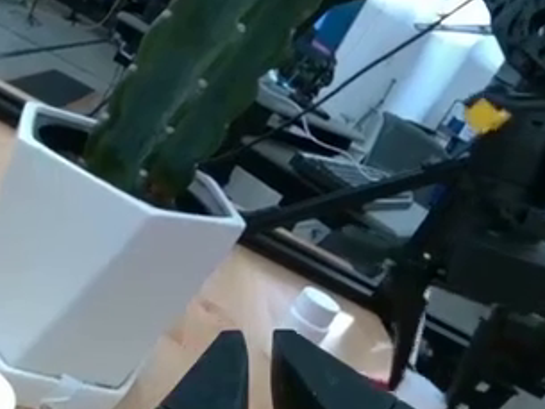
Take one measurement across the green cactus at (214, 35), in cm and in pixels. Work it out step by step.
Actual span ≈ 6.0 cm
Edge pixels: (169, 4), (265, 70)
Span in pixels = √((265 − 169)² + (70 − 4)²) = 116 px
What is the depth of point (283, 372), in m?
0.09
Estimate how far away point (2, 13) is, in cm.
438.9
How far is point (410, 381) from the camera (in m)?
0.42
